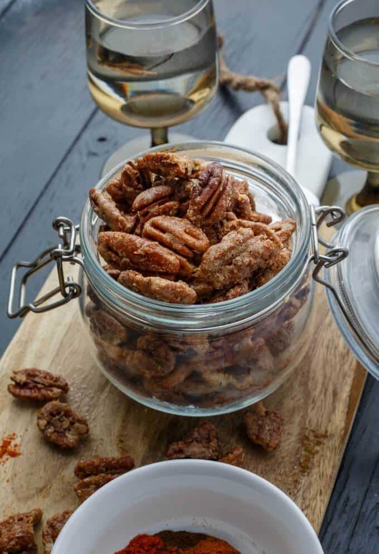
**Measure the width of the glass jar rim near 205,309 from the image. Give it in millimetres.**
93 millimetres

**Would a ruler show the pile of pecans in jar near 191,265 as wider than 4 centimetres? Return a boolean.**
true

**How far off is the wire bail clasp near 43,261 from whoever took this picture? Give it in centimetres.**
54.4 centimetres

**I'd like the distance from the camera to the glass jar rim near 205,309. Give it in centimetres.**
47.9 centimetres

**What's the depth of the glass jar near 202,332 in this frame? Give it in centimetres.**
49.5 centimetres

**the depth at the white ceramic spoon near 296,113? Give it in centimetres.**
67.7 centimetres

